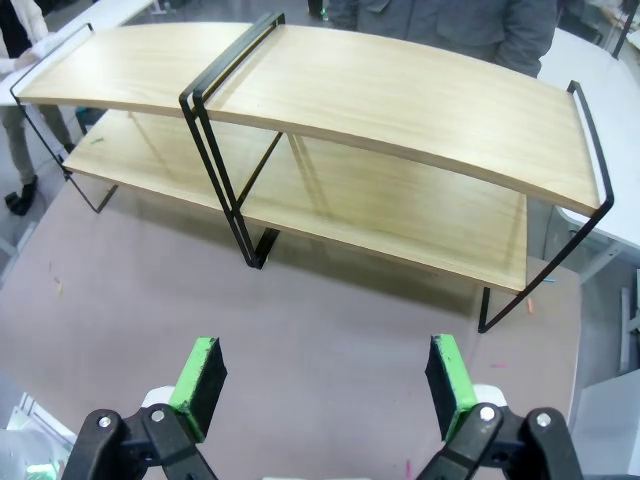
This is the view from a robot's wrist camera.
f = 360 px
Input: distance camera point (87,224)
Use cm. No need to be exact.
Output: Around 69 cm
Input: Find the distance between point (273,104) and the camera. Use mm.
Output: Around 329 mm
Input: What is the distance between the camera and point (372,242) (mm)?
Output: Around 455 mm
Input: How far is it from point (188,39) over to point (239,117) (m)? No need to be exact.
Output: Around 0.21 m
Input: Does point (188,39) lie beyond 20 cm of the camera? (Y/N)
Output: Y
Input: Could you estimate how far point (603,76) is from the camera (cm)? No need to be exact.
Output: Around 100 cm
